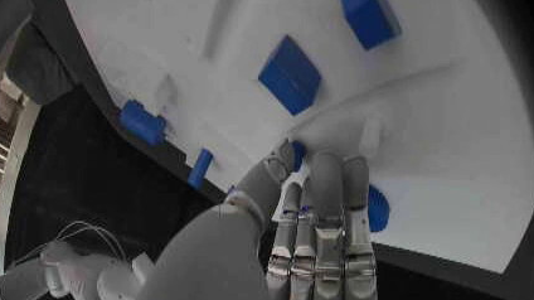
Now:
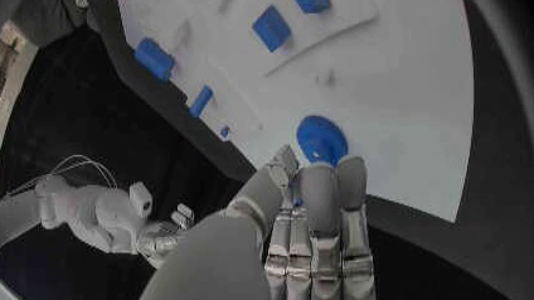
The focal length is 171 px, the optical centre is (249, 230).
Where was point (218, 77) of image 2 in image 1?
[218, 139]
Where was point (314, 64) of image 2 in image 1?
[356, 121]
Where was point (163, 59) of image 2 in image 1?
[151, 122]
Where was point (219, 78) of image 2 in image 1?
[220, 141]
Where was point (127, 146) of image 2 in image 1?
[135, 202]
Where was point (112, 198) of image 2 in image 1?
[115, 276]
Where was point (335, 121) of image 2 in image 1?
[378, 186]
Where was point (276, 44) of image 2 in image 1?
[310, 105]
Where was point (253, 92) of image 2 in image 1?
[265, 155]
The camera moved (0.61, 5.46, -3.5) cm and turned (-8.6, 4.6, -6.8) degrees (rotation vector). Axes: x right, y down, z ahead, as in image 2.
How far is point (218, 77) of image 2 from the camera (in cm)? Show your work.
Match in image 1: (218, 139)
Lens distortion: too large to triangulate
Estimated depth ≈ 18.6 cm
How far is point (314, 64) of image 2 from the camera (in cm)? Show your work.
Match in image 1: (356, 121)
Lens distortion: too large to triangulate
Estimated depth ≈ 10.7 cm
